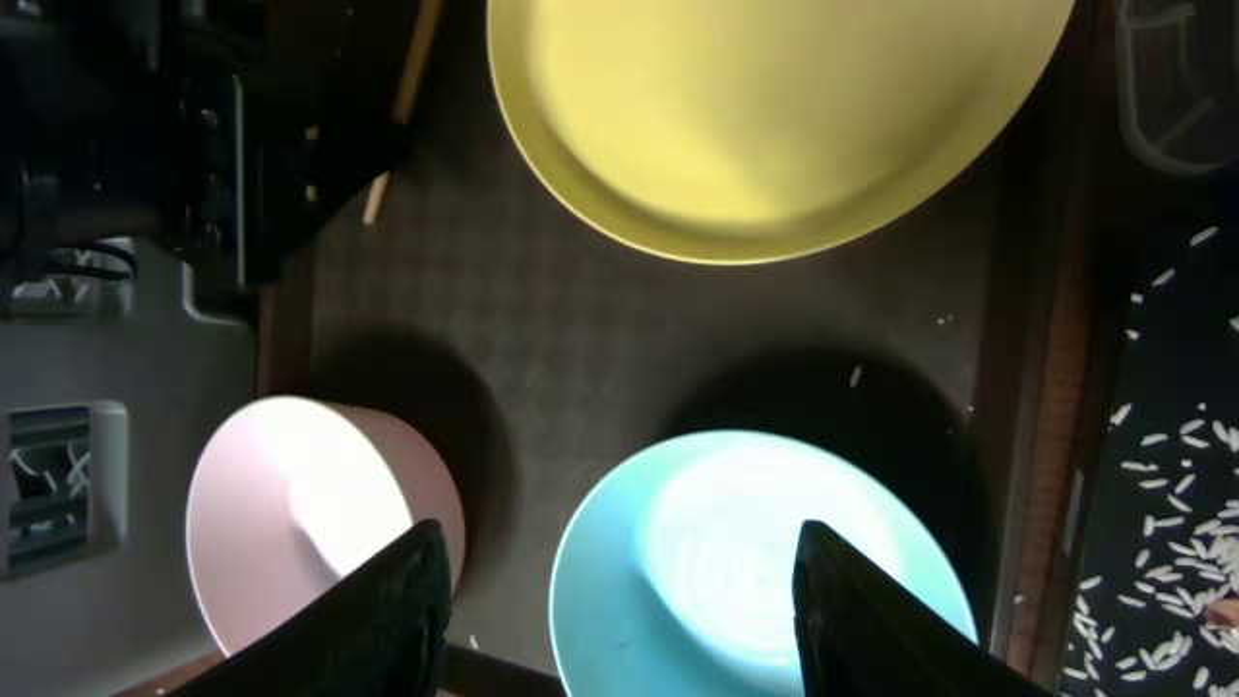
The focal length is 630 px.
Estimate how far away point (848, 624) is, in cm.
7.3
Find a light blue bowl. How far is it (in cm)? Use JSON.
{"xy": [630, 637], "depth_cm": 21.7}
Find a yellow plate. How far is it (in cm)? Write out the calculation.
Location: (738, 126)
Edge pixels: (512, 131), (997, 131)
Span in the image = 997 - 512 = 485 px
Real span: about 15.6 cm
Depth = focal length * real span / span in the image = 630 * 15.6 / 485 = 20.3 cm
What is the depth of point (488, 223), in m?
0.26
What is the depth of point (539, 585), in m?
0.25
